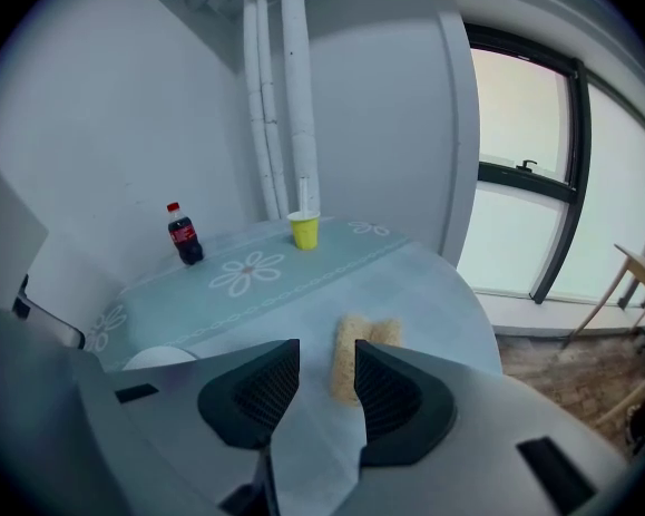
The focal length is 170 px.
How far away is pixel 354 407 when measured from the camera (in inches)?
4.48

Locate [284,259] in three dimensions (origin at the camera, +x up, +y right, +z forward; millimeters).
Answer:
(-2, -81, 354)

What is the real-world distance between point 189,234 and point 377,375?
1.516ft

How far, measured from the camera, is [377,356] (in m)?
0.080

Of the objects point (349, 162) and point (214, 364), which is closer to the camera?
point (214, 364)

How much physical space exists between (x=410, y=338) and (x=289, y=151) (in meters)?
0.665

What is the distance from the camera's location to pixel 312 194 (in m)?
0.593

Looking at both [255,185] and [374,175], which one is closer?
[374,175]

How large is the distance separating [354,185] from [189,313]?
71.4 cm

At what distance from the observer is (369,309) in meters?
0.213

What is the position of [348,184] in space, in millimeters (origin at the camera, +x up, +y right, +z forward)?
(323, 112, 698)

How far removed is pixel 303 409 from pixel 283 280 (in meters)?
0.203

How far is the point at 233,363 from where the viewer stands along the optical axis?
0.062m

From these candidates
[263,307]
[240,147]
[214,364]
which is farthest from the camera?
[240,147]

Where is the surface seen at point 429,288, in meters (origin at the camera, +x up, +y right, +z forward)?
(-0.046, 0.165, 0.233)

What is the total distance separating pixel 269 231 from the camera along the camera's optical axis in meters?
0.521

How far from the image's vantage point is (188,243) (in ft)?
1.149

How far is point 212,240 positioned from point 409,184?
78.3 centimetres

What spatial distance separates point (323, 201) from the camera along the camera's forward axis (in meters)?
0.758

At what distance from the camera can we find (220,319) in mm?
216

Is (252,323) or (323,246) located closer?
(252,323)

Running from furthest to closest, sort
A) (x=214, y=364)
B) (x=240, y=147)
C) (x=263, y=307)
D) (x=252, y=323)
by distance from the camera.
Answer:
(x=240, y=147) → (x=263, y=307) → (x=252, y=323) → (x=214, y=364)

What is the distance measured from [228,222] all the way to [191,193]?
0.828 ft
